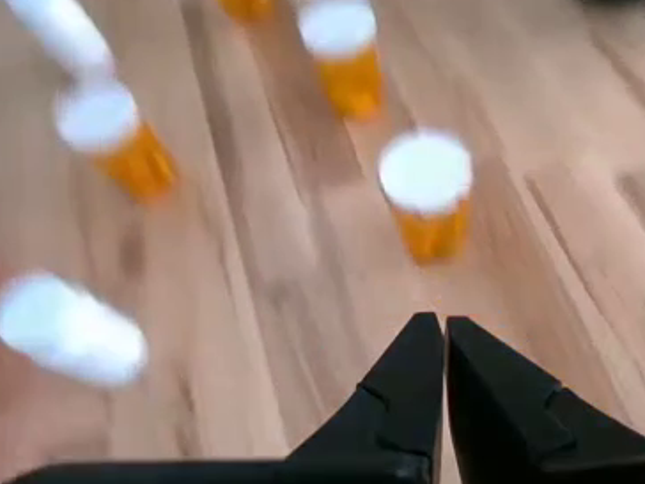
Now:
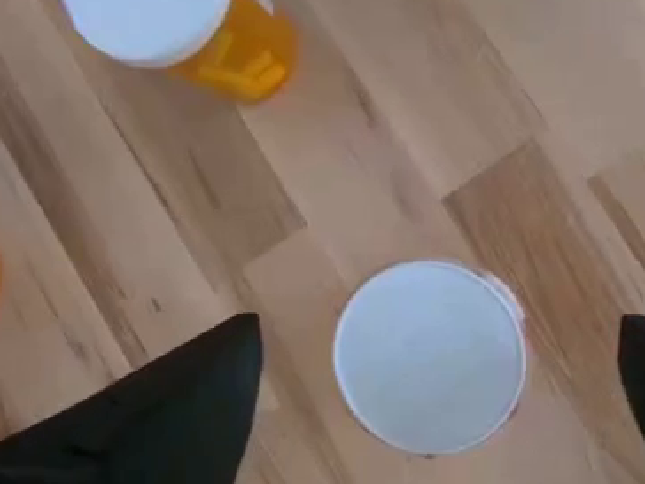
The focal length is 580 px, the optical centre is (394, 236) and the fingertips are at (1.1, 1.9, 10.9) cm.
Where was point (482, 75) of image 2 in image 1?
[474, 121]
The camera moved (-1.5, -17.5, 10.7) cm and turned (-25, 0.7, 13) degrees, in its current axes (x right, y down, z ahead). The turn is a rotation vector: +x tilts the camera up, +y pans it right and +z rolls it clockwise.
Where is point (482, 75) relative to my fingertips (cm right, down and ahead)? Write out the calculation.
Same point in image 1: (474, 121)
Lens distortion: small
Corrected for the turn = (474, 121) rotated by (25, -0.7, -13) degrees = (416, -205)
Parallax in y = -205 - 75 = -280 px
Pixels from centre = -205 - 236 = -441 px
Depth = (focal length * move down - pixels from centre * move ahead) / parallax = (580 * (-17.5) - (-441) * 10.7) / (-280) = (-10150 - (-4718.7)) / (-280) = -5431.3 / (-280) = 19.4 cm
Right of the camera = (x - centre x) * depth / focal length = (482 - 394) * 19.4 / 580 = 2.9 cm
Down from the camera = (y - centre y) * depth / focal length = (75 - 236) * 19.4 / 580 = -5.4 cm
From the fingertips = (right, down, depth) - fingertips = (2.9, -5.4, 19.4) - (1.1, 1.9, 10.9) = (1.8, -7.3, 8.5) cm
Between the fingers? no
